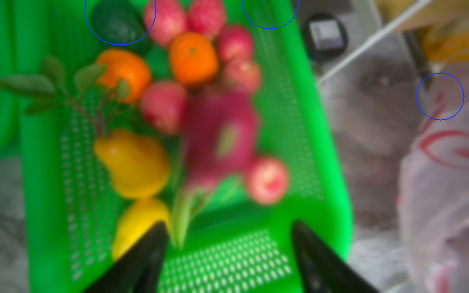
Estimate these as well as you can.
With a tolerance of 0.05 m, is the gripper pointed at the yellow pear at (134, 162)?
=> No
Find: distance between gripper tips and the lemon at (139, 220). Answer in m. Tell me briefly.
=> roughly 0.127 m
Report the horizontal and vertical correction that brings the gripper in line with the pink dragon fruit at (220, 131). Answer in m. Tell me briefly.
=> The offset is 0.008 m to the left and 0.021 m up.
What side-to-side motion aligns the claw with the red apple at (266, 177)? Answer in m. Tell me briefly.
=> Looks like 0.045 m to the right.
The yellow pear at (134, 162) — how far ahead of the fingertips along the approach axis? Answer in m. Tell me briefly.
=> Roughly 0.074 m.
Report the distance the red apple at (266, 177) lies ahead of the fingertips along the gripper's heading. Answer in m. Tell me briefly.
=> 0.090 m or so.
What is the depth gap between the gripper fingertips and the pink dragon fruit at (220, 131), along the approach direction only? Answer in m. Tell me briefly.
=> 0.083 m forward.
